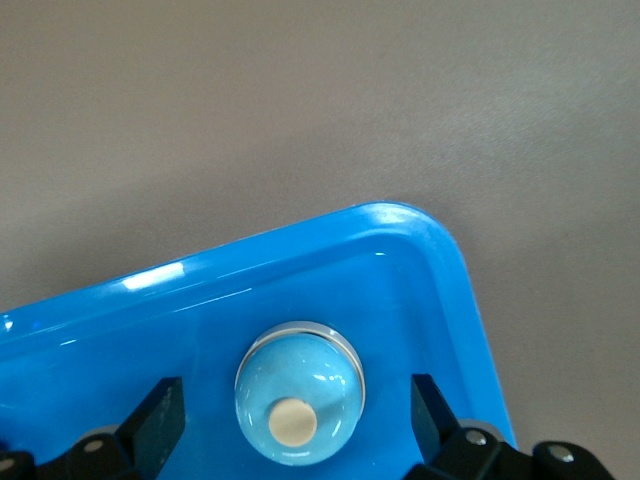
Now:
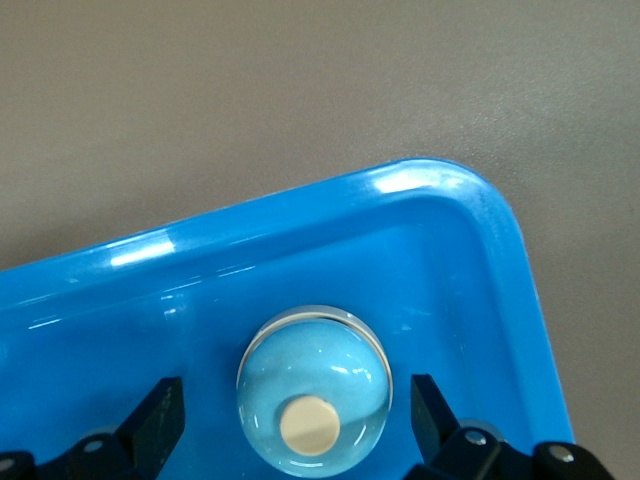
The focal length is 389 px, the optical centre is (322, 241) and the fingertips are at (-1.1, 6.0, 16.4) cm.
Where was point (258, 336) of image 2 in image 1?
[253, 348]
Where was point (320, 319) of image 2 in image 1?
[303, 334]
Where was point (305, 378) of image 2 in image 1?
[289, 384]
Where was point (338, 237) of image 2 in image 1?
[318, 263]
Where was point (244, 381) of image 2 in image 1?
[240, 386]
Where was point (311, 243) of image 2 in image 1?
[296, 269]
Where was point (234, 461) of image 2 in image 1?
[235, 454]
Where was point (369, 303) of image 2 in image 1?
[345, 318]
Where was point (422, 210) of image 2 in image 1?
[385, 242]
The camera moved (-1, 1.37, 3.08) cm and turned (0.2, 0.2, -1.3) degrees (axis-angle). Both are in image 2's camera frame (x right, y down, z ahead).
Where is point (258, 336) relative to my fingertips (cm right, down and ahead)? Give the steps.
In image 1: (253, 348)
Lens distortion: small
Corrected for the turn = (253, 348) rotated by (-0.2, -0.2, 1.3) degrees = (249, 348)
Disparity in y = 348 - 336 = 12 px
Pixels from centre = 348 - 241 = 107 px
Depth = (focal length · move down - pixels from centre · move ahead) / disparity = (389 · 1.37 - 107 · 3.08) / 12 = (532.93 - 329.56) / 12 = 203.37 / 12 = 16.9 cm
Right of the camera = (x - centre x) · depth / focal length = (258 - 322) · 16.9 / 389 = -2.8 cm
Down from the camera = (y - centre y) · depth / focal length = (336 - 241) · 16.9 / 389 = 4.1 cm
Offset = (right, down, depth) - fingertips = (-2.8, 4.1, 16.9) - (-1.1, 6.0, 16.4) = (-1.7, -1.9, 0.5) cm
If I closed now, would that point be between the fingertips? maybe
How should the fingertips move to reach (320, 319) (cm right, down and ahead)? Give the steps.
In image 1: (303, 334)
Lens distortion: small
Corrected for the turn = (303, 334) rotated by (-0.2, -0.2, 1.3) degrees = (299, 335)
Disparity in x = 299 - 320 = -21 px
Pixels from centre = 299 - 322 = -23 px
Depth = (focal length · move right - pixels from centre · move ahead) / disparity = (389 · (-1) - (-23) · 3.08) / (-21) = (-389 - (-70.84)) / (-21) = -318.16 / (-21) = 15.2 cm
Right of the camera = (x - centre x) · depth / focal length = (320 - 322) · 15.2 / 389 = -0.1 cm
Down from the camera = (y - centre y) · depth / focal length = (319 - 241) · 15.2 / 389 = 3.0 cm
Offset = (right, down, depth) - fingertips = (-0.1, 3.0, 15.2) - (-1.1, 6.0, 16.4) = (1.0, -3.0, -1.2) cm
If I closed now, would that point be between the fingertips? no
